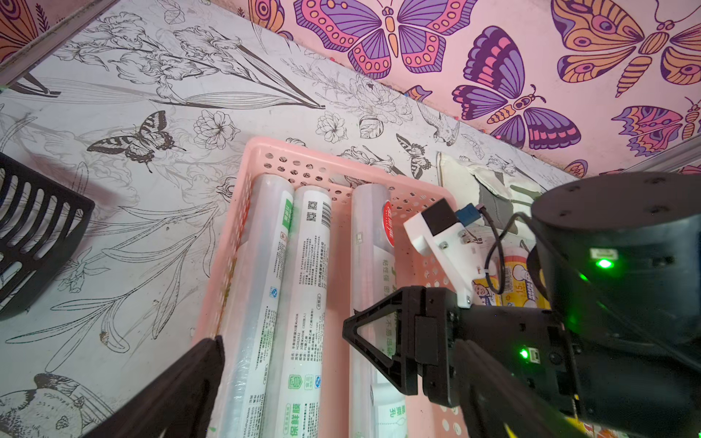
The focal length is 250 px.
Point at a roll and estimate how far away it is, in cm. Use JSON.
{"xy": [246, 329], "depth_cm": 20.5}
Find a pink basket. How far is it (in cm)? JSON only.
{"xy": [307, 166], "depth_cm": 27.3}
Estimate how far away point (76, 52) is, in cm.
31.0
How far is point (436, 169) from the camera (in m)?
0.450
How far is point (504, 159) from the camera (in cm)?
54.6
